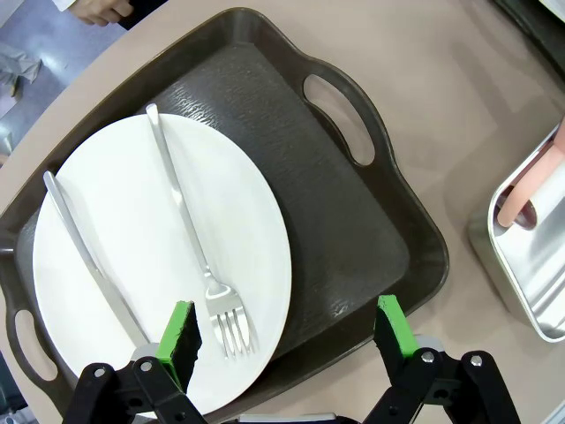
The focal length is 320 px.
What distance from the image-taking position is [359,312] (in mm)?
224

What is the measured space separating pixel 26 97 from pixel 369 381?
2.067 meters

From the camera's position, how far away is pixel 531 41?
0.229 meters

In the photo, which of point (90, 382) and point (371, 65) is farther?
point (371, 65)

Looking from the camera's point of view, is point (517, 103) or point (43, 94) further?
point (43, 94)

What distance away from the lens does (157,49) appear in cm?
27.8

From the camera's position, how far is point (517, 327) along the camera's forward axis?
0.208 metres

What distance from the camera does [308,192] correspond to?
242mm

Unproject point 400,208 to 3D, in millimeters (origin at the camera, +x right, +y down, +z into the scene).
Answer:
(85, -6, 218)

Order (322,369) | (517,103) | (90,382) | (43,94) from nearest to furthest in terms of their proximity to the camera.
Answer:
(90,382) → (322,369) → (517,103) → (43,94)

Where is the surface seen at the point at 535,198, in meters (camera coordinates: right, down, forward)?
(0.179, -0.013, 0.175)

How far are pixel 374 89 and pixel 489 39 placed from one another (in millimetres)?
148

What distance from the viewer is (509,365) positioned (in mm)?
205

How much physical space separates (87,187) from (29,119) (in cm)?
168.9

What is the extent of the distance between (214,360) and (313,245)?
0.382ft

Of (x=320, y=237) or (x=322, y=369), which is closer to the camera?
(x=322, y=369)

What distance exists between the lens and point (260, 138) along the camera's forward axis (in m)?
0.252

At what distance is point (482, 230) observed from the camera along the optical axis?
0.603 feet

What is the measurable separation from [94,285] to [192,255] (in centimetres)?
10.3

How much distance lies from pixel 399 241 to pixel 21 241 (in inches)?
15.36

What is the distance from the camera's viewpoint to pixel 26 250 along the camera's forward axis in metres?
0.279

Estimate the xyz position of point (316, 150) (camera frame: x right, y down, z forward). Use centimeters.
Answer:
(2.7, -5.1, 24.3)

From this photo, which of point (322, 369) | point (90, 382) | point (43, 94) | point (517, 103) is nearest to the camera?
point (90, 382)
